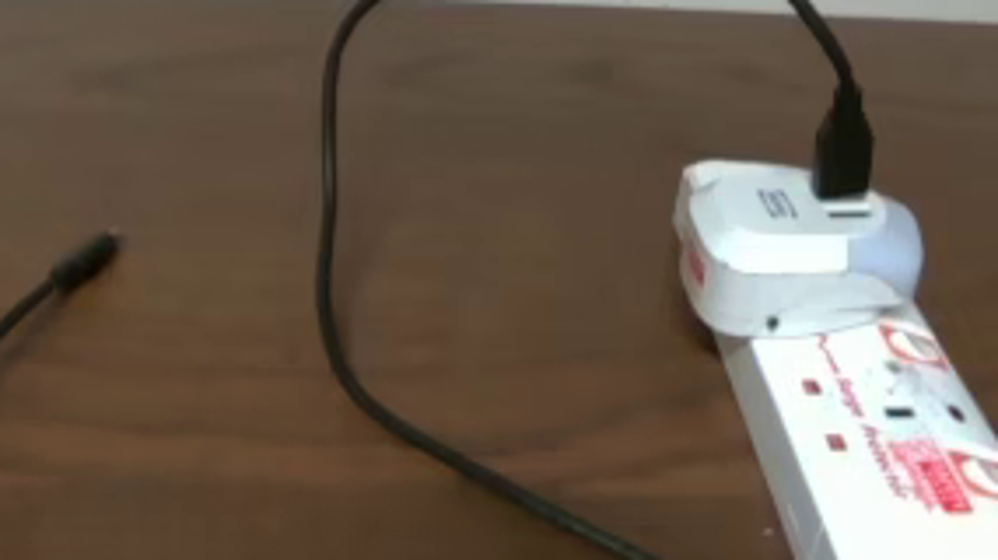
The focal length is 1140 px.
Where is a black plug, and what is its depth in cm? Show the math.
Position in the image: (845, 138)
Opposite edges: (839, 199), (850, 84)
Size in the image = √((850 - 839)² + (199 - 84)²) = 116 px
Real size ≈ 3.6 cm
Depth = focal length × real size / size in the image = 1140 × 3.6 / 116 = 35.4 cm
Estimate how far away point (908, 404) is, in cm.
32.1
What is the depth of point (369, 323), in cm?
37.8
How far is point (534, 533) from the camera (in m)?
0.306
